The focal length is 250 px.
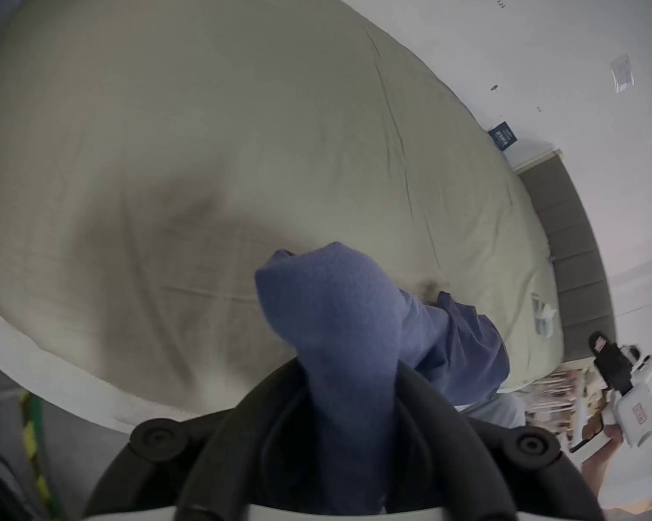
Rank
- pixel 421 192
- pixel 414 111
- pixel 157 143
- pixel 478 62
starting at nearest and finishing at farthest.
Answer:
pixel 157 143 < pixel 421 192 < pixel 414 111 < pixel 478 62

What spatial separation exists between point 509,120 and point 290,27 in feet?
4.083

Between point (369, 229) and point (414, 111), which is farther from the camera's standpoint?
point (414, 111)

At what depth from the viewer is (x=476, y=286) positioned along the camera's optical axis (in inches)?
14.91

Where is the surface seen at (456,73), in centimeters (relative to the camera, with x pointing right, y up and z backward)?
(57.0, 84.3, -78.0)

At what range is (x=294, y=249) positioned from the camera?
0.212m

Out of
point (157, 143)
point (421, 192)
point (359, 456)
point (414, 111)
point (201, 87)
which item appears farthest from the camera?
point (414, 111)

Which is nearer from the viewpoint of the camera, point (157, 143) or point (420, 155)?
point (157, 143)

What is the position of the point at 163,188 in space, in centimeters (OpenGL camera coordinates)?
(-12.8, 5.3, -16.0)

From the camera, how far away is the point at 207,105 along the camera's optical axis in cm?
19.3

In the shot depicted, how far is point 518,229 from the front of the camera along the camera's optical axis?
2.218 feet

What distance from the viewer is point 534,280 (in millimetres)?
649

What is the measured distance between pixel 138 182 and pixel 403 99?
509 mm

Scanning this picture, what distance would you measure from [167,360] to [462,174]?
0.606 m

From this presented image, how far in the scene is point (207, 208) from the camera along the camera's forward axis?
0.178 meters

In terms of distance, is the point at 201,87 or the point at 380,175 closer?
the point at 201,87

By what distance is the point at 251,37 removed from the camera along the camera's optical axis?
0.243 m

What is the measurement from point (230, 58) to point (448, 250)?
411 mm

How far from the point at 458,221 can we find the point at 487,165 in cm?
47.2

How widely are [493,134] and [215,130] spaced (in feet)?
4.668

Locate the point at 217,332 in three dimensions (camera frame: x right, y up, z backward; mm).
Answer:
(-78, -51, -162)

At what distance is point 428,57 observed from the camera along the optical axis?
0.750 metres

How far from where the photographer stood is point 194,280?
162 millimetres
